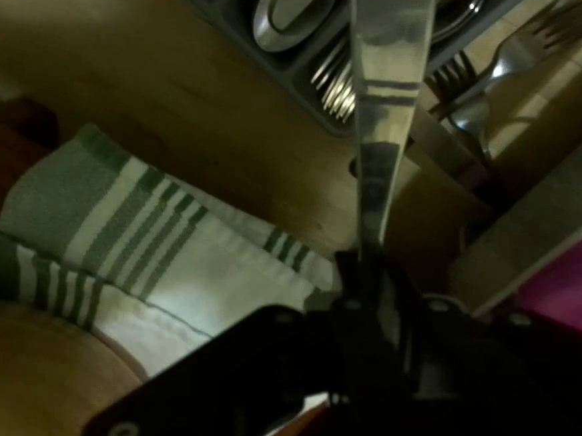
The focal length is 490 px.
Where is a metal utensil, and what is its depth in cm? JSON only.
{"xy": [392, 13], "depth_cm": 14.3}
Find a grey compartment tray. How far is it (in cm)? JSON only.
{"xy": [294, 71], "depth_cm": 32.0}
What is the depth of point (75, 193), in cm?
28.8
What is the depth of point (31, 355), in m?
0.26
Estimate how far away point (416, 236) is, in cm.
42.5
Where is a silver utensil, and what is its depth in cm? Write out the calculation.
Pixel: (291, 11)
Opposite edges: (253, 21), (322, 21)
Apparent size = 322 − 253 = 69 px
Real size ≈ 4.4 cm
Distance from the camera = focal length × real size / apparent size = 490 × 4.4 / 69 = 31.2 cm
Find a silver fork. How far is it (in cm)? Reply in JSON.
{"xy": [561, 25], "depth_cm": 29.8}
